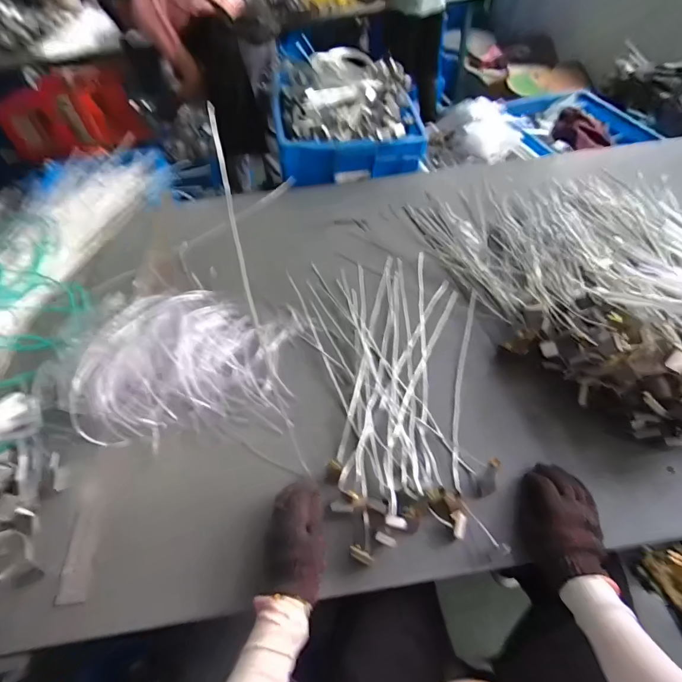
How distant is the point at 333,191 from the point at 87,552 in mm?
983

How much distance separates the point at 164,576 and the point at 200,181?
1.303 m

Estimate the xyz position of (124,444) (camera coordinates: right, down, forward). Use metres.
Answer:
(-0.356, 0.171, 0.664)

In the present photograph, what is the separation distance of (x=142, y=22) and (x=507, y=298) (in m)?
1.956

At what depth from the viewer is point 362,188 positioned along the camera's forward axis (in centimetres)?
116.6

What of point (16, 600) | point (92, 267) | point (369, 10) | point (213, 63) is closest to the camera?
point (16, 600)

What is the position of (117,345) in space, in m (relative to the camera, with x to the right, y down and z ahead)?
(-0.402, 0.008, 0.723)

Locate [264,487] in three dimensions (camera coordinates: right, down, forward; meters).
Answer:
(-0.122, 0.232, 0.640)

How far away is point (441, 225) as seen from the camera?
1.004 meters

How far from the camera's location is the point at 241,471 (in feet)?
2.154

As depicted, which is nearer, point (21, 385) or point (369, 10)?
point (21, 385)

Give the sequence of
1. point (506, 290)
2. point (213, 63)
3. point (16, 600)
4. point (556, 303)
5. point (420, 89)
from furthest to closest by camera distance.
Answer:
1. point (420, 89)
2. point (213, 63)
3. point (506, 290)
4. point (556, 303)
5. point (16, 600)

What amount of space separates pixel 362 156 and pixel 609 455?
3.099ft

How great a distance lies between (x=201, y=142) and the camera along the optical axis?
2.369 metres

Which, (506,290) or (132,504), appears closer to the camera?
(132,504)

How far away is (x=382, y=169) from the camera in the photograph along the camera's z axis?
119.1 cm

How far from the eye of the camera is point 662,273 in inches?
26.59

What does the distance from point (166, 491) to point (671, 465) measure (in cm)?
79.1

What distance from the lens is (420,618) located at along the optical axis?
603 millimetres

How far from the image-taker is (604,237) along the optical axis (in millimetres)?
858

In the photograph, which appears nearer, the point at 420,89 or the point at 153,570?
the point at 153,570

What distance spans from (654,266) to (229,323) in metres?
0.768

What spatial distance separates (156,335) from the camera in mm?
744
